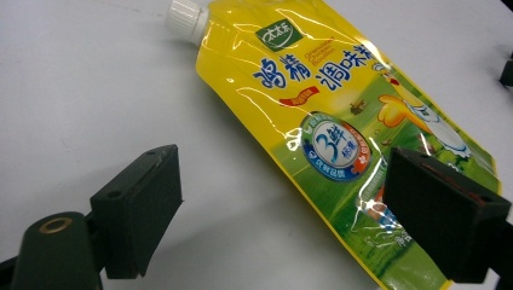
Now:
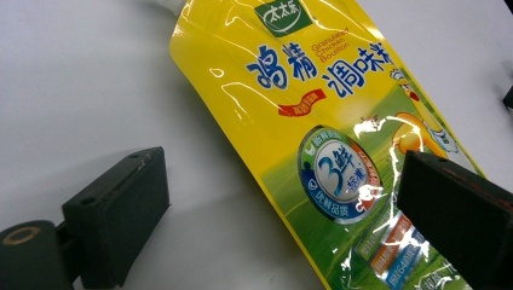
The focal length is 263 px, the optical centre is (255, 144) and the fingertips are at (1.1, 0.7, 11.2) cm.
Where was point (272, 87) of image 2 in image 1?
[274, 87]
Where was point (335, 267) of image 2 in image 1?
[337, 215]
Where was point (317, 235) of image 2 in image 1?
[320, 190]
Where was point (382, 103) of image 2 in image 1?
[367, 90]
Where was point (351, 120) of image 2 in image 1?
[341, 106]
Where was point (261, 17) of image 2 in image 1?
[261, 38]
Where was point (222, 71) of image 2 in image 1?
[234, 80]
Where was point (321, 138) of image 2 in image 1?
[316, 120]
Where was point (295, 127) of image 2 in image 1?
[294, 114]
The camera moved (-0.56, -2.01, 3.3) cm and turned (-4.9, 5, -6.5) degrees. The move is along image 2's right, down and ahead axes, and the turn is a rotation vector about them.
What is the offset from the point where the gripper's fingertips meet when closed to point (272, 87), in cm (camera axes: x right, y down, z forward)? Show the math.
In image 1: (274, 87)
Lens distortion: small
Without the rotation = (274, 87) rotated by (4.9, -5, 6.5) degrees = (259, 65)
Disparity in y = 65 - 87 = -22 px
Pixels from centre = 65 - 144 = -79 px
Depth = (focal length × move down - pixels from centre × move ahead) / disparity = (263 × (-2.01) - (-79) × 3.3) / (-22) = (-528.63 - (-260.7)) / (-22) = -267.93 / (-22) = 12.2 cm
Right of the camera = (x - centre x) × depth / focal length = (272 - 255) × 12.2 / 263 = 0.8 cm
Down from the camera = (y - centre y) × depth / focal length = (87 - 144) × 12.2 / 263 = -2.6 cm
Offset = (right, down, depth) - fingertips = (0.8, -2.6, 12.2) - (1.1, 0.7, 11.2) = (-0.3, -3.3, 1.0) cm
Would closing now pinch that exact spot? no
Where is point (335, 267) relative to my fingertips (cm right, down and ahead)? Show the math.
In image 1: (337, 215)
Lens distortion: small
Without the rotation = (337, 215) rotated by (4.9, -5, 6.5) degrees = (304, 197)
Disparity in y = 197 - 267 = -70 px
Pixels from centre = 197 - 144 = 53 px
Depth = (focal length × move down - pixels from centre × move ahead) / disparity = (263 × (-2.01) - 53 × 3.3) / (-70) = (-528.63 - 174.9) / (-70) = -703.53 / (-70) = 10.1 cm
Right of the camera = (x - centre x) × depth / focal length = (335 - 255) × 10.1 / 263 = 3.1 cm
Down from the camera = (y - centre y) × depth / focal length = (267 - 144) × 10.1 / 263 = 4.7 cm
Offset = (right, down, depth) - fingertips = (3.1, 4.7, 10.1) - (1.1, 0.7, 11.2) = (2.0, 4.0, -1.1) cm
Would closing now pinch that exact spot? no
